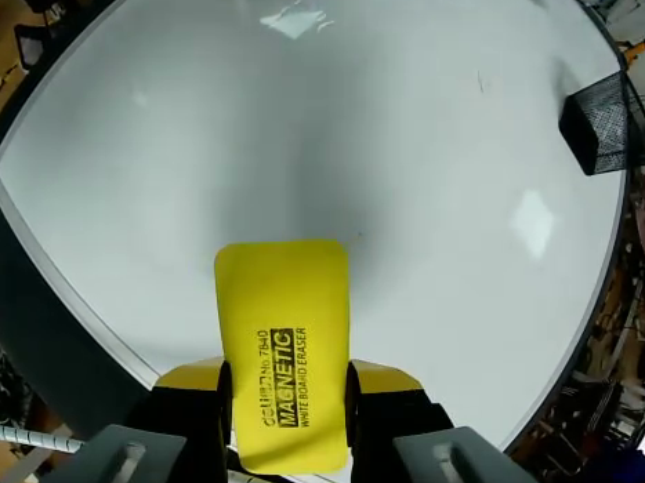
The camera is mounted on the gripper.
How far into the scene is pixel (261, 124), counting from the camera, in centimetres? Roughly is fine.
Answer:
Approximately 17 centimetres.
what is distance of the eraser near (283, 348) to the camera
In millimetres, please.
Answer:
93 millimetres.
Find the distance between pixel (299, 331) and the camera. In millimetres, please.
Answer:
Estimated at 94 millimetres.
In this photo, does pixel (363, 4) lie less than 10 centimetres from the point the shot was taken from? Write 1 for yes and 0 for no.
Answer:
0
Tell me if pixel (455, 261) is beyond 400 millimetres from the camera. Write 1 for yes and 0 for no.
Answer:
0
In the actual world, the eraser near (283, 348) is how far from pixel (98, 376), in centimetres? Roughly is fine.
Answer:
Close to 18 centimetres.
